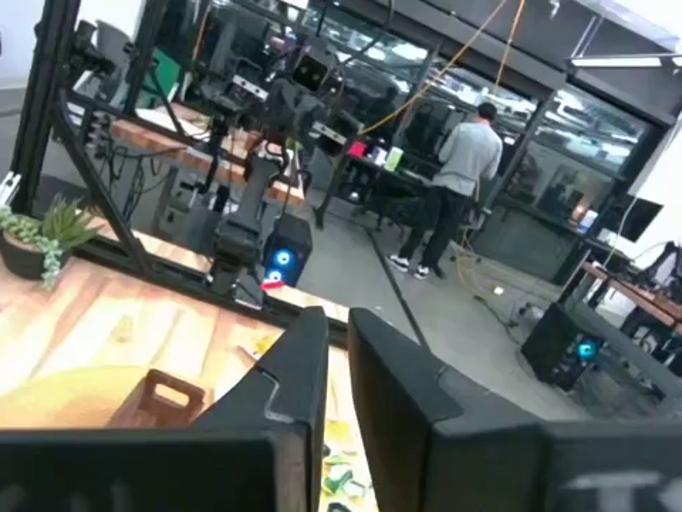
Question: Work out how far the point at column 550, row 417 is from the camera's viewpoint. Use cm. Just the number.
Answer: 281.0

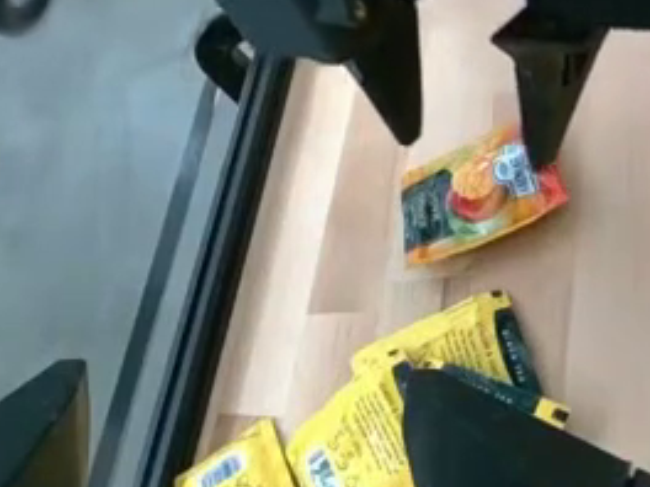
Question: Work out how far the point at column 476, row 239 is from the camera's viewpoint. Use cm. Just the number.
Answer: 36.4

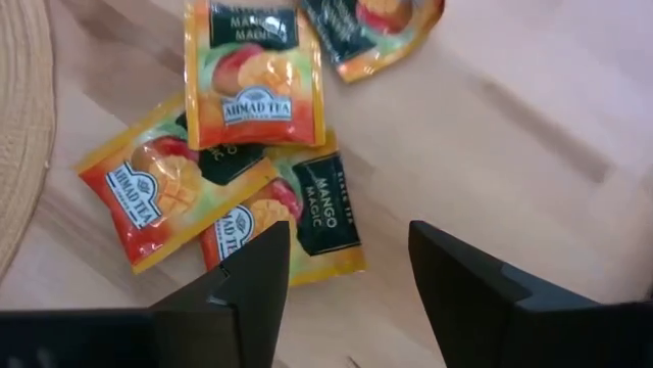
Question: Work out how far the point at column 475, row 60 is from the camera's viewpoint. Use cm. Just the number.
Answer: 16.4

